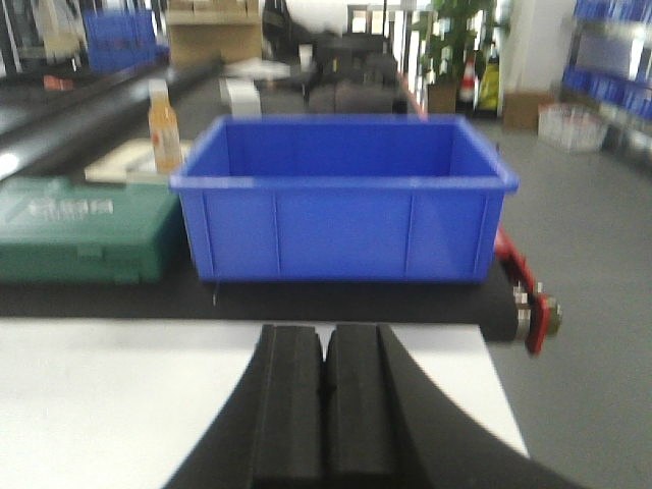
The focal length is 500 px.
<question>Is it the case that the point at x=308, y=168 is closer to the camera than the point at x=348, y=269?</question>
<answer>No</answer>
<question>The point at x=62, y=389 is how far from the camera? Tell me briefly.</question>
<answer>That's 63.5 cm.</answer>
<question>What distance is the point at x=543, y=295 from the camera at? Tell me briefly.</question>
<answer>75.3 cm.</answer>
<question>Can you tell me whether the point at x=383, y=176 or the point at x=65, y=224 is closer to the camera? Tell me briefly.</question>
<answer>The point at x=65, y=224 is closer to the camera.</answer>
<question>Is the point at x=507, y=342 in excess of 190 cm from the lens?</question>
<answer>No</answer>
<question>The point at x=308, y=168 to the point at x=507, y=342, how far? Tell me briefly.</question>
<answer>approx 50.3 cm</answer>
